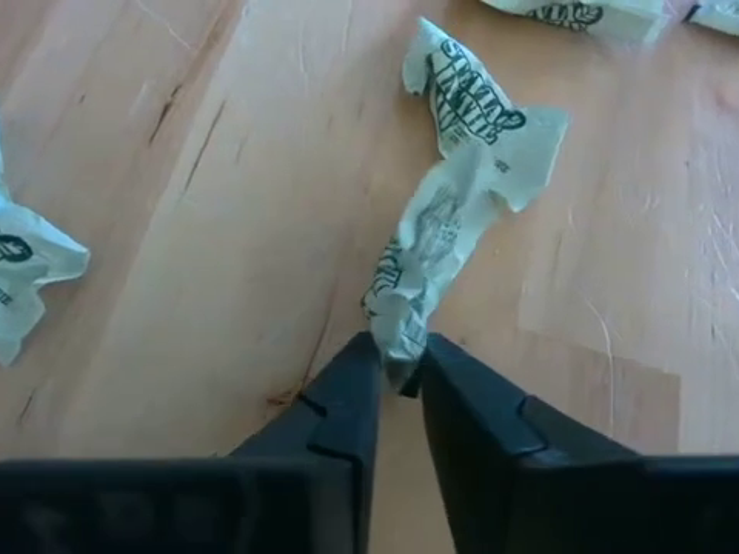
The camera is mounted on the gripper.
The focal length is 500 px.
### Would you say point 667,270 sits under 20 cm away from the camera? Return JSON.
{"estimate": true}

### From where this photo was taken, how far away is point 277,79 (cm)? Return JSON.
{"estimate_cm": 13.2}

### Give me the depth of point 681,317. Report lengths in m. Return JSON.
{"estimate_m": 0.129}

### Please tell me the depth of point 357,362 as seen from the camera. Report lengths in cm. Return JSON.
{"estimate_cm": 9.0}

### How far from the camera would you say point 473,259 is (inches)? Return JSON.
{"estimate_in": 4.9}

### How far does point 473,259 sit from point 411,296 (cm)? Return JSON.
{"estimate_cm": 3.0}

